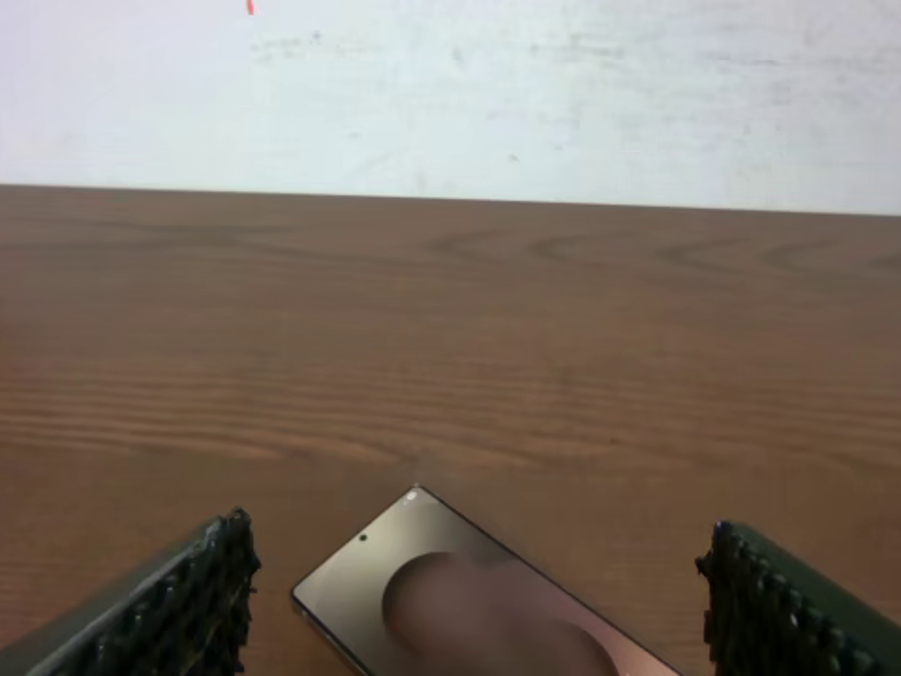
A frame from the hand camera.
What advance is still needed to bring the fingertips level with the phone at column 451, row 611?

10.1 cm in the pointing direction.

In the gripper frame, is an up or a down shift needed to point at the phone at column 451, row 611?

It's down in the gripper's frame.

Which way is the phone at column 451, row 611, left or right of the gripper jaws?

Going by the photo, left.

